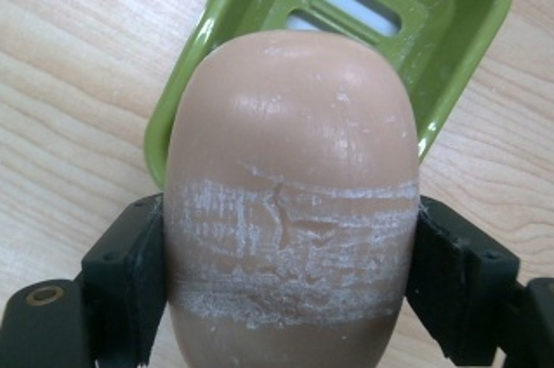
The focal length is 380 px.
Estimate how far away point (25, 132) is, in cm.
16.2
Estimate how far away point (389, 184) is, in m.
0.064
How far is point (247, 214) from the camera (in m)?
0.062
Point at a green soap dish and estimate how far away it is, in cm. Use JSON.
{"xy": [431, 35], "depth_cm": 15.6}
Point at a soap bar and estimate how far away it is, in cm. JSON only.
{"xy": [290, 209], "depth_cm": 6.1}
